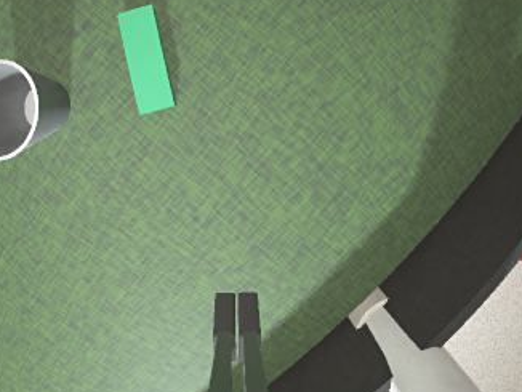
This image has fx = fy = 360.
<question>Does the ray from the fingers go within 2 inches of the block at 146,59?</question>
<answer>no</answer>
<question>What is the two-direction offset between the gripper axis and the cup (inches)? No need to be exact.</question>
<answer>left 9 inches, then up 2 inches</answer>
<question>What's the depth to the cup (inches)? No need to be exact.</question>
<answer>approximately 11 inches</answer>
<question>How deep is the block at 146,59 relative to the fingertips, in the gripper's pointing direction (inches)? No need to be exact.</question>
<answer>approximately 9 inches</answer>
